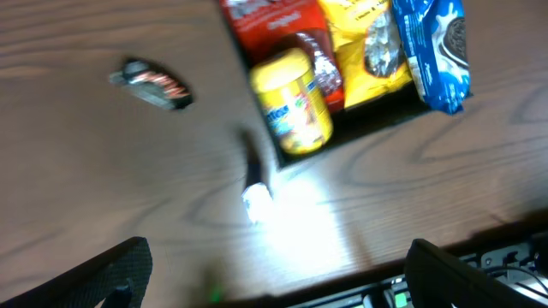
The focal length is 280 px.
To protect a centred gripper from the cookie packet at (431, 18), on which side should a bumper pad go, left or right? right
Moving the center of a region of interest from the lid over to the cookie packet at (431, 18), is the horizontal move to the left or right? right
In a Cartesian frame with y pointing up over the image, would subtracting the y of the cookie packet at (431, 18) from the y of the lid give a positive or negative number? negative
